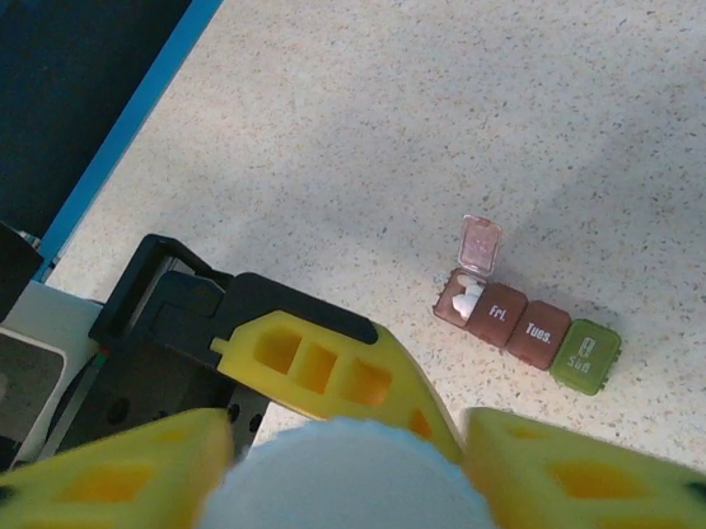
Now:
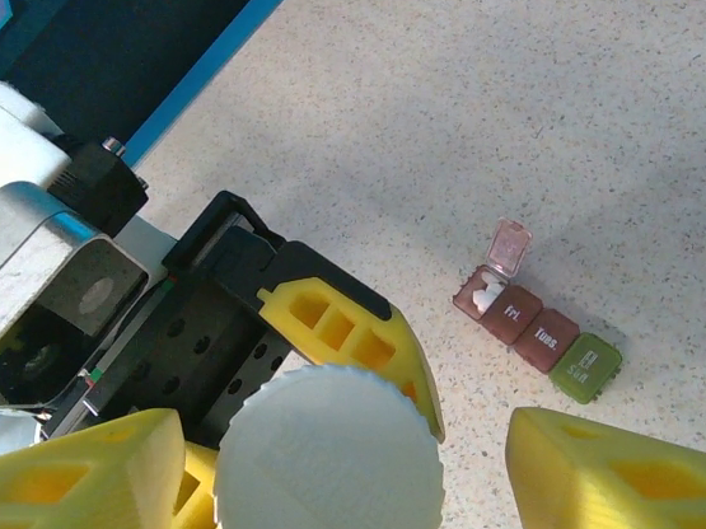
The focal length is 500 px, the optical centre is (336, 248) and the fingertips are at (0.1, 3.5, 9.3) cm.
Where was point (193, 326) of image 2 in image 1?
[142, 403]
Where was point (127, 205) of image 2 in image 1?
[15, 272]
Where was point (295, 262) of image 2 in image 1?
[250, 298]
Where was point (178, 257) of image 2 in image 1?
[108, 324]
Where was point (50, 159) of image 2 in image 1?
out of view
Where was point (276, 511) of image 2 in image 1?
out of view
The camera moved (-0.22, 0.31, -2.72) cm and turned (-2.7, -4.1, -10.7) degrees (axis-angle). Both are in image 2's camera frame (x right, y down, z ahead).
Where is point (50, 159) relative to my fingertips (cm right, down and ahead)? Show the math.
In image 1: out of view, so can't triangulate
Depth by eye ≈ 11.2 cm
Right of the camera = (x - centre x) · depth / focal length = (50 - 336) · 11.2 / 500 = -6.4 cm
Down from the camera = (y - centre y) · depth / focal length = (159 - 248) · 11.2 / 500 = -2.0 cm
Offset = (right, down, depth) - fingertips = (-6.4, -2.0, 11.2) - (0.1, 3.5, 9.3) = (-6.5, -5.5, 1.9) cm
Between the fingers? no
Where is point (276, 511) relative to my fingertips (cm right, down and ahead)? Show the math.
In image 1: out of view, so can't triangulate
Depth by eye ≈ 8.5 cm
Right of the camera = (x - centre x) · depth / focal length = (276 - 336) · 8.5 / 500 = -1.0 cm
Down from the camera = (y - centre y) · depth / focal length = (511 - 248) · 8.5 / 500 = 4.5 cm
Offset = (right, down, depth) - fingertips = (-1.0, 4.5, 8.5) - (0.1, 3.5, 9.3) = (-1.1, 1.0, -0.8) cm
Between the fingers? yes
